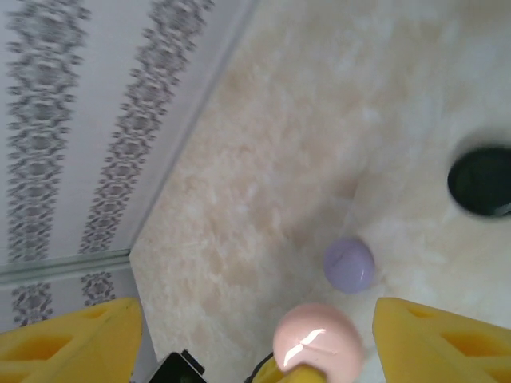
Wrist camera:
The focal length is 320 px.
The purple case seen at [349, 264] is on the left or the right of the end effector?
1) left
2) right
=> 2) right
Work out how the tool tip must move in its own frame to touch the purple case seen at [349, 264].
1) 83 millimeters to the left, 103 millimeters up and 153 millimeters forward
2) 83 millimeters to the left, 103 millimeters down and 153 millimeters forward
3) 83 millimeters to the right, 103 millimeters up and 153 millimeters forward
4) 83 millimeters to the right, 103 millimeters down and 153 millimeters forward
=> 4) 83 millimeters to the right, 103 millimeters down and 153 millimeters forward
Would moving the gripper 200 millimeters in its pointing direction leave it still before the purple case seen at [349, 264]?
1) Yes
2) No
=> 2) No
